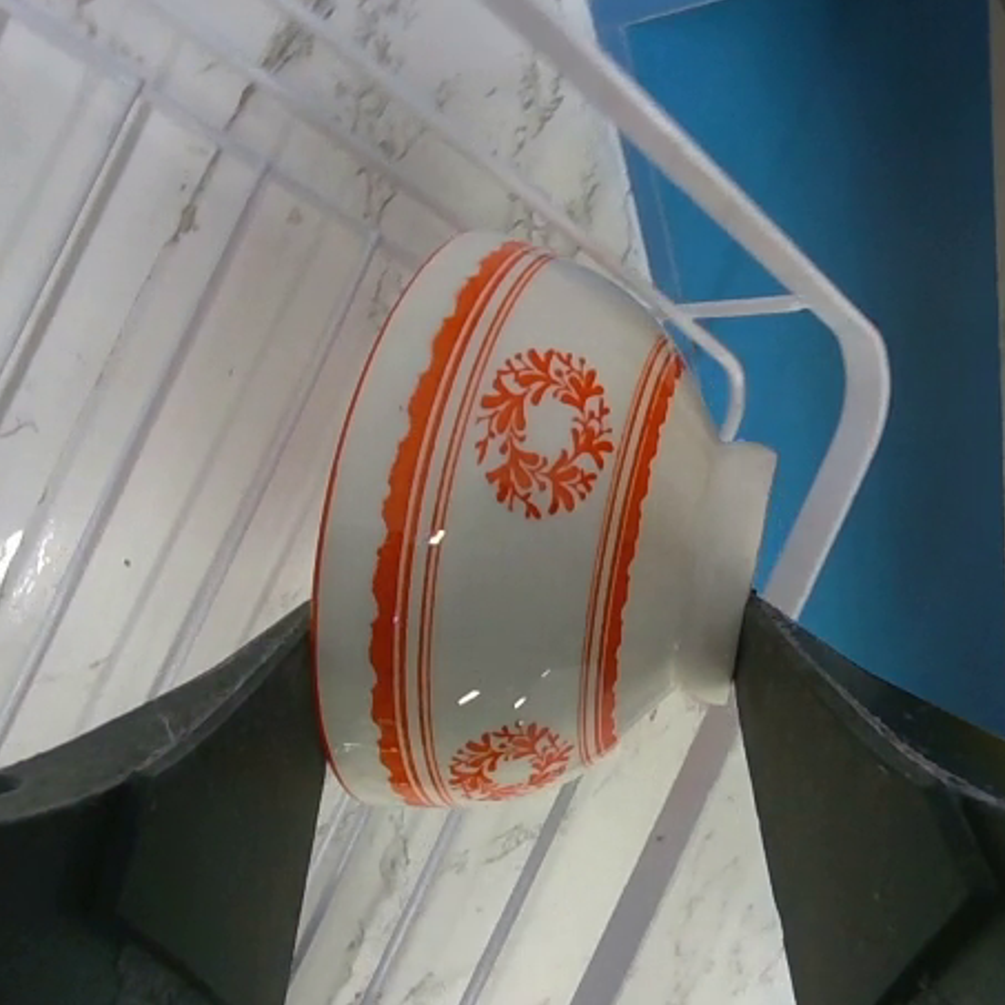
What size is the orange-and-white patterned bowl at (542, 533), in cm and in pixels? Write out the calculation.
True size ≈ 8.7 cm
Opposite edges: (485, 800), (592, 274)
Size in the image = √((592 - 485)² + (800 - 274)²) = 537 px
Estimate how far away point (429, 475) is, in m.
0.121
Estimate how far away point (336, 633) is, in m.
0.122
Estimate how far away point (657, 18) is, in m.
0.257
